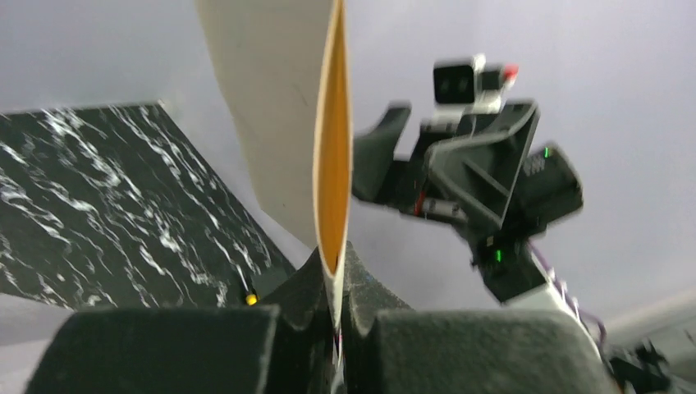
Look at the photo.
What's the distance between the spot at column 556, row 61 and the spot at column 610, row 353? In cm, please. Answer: 60.0 cm
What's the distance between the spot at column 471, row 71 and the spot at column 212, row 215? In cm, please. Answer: 58.7 cm
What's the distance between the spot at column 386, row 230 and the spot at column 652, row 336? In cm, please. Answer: 57.1 cm
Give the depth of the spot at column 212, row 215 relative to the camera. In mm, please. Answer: 733 mm
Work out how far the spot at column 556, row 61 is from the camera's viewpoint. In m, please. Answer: 0.616 m
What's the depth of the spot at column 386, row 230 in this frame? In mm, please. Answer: 807 mm
